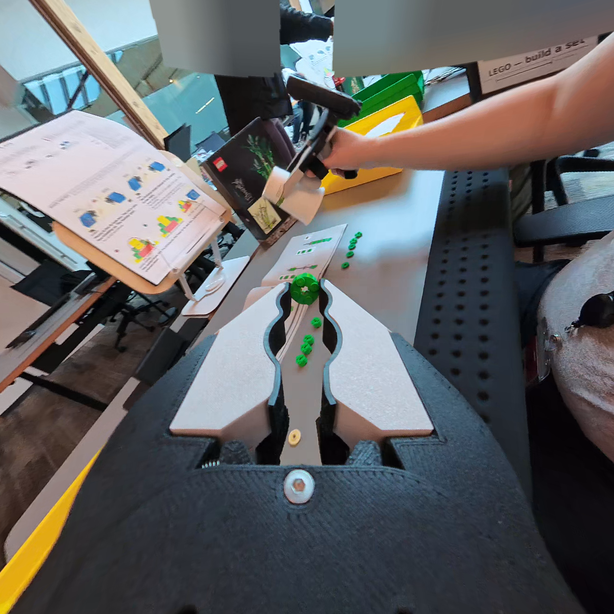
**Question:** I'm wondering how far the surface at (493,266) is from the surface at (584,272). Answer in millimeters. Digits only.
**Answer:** 83

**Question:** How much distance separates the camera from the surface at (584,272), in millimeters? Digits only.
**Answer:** 285

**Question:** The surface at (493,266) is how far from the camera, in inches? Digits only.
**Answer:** 12.7

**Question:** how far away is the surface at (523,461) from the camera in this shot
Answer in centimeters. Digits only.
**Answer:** 20.2

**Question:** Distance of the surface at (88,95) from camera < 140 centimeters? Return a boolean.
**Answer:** False

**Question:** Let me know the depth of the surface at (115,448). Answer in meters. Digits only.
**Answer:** 0.061

